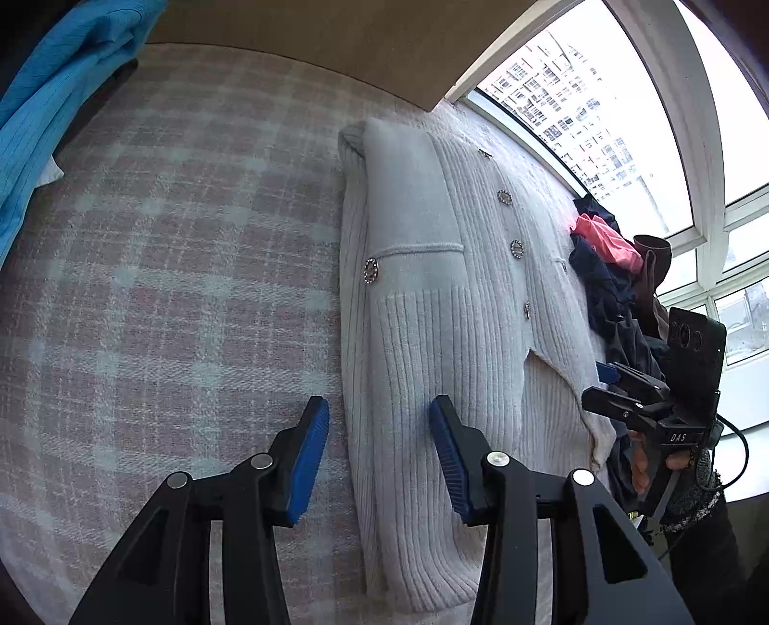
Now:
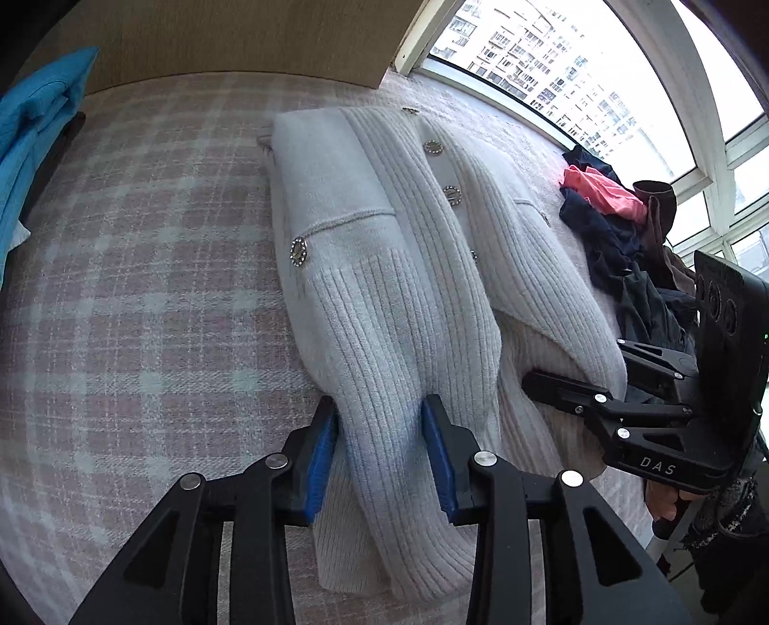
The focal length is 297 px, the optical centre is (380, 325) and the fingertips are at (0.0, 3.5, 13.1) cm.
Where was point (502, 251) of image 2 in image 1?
[546, 305]
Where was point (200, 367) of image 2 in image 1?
[267, 364]
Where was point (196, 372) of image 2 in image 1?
[262, 369]
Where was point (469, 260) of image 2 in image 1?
[519, 309]
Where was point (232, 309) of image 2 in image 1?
[305, 308]
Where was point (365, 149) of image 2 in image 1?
[447, 184]
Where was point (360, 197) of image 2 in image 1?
[436, 230]
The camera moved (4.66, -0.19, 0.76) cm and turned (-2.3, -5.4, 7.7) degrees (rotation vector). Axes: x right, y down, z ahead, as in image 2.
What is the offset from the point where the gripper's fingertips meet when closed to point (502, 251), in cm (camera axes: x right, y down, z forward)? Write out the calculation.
In image 1: (546, 305)
Lens distortion: too large to triangulate
Estimated depth ≈ 14.0 cm
Right of the camera ≈ 6.3 cm
Down from the camera ≈ -3.8 cm
Offset = (right, down, depth) - fingertips = (6.3, -3.8, 14.0) - (0.0, 3.5, 13.1) = (6.3, -7.3, 0.9) cm
Between the fingers? no
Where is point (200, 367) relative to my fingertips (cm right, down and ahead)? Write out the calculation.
In image 1: (267, 364)
Lens distortion: too large to triangulate
Estimated depth ≈ 11.4 cm
Right of the camera ≈ -8.0 cm
Down from the camera ≈ 1.9 cm
Offset = (right, down, depth) - fingertips = (-8.0, 1.9, 11.4) - (0.0, 3.5, 13.1) = (-8.0, -1.6, -1.7) cm
Between the fingers? no
